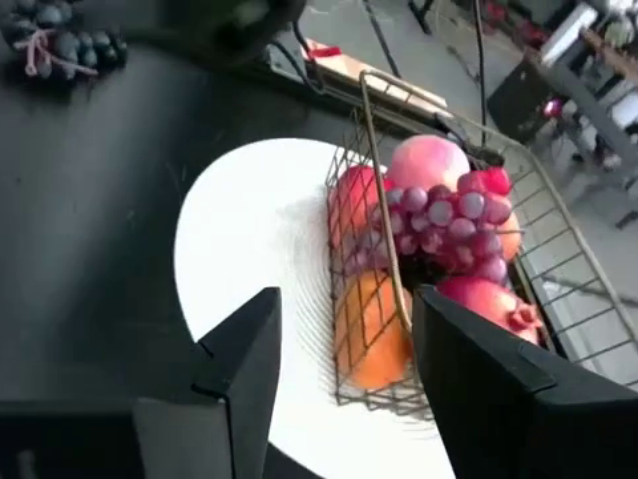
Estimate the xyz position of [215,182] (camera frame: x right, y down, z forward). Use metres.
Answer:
(-0.092, -0.051, 0.384)

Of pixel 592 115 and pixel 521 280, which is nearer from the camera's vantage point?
pixel 521 280

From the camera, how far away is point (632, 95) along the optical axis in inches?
122.47

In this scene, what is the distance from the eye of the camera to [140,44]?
0.459 m

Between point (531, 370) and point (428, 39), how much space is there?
4130 millimetres

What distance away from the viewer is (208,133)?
0.422 meters

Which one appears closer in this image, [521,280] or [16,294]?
[16,294]

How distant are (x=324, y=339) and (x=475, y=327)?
262 millimetres

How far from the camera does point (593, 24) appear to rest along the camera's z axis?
3357 mm

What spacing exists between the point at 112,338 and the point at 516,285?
0.437m

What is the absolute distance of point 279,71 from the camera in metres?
0.526

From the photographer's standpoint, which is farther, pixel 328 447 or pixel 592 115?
pixel 592 115

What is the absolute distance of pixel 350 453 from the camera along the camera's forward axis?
28.9cm

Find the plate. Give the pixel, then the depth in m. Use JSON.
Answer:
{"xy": [253, 253], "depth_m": 0.354}

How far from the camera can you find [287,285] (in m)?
0.351

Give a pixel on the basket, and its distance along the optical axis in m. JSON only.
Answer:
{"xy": [378, 174], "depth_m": 0.295}

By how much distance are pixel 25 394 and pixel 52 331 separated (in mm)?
37

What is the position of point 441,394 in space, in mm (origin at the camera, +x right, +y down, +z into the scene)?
(25, 31, 87)

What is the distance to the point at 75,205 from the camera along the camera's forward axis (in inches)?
12.10
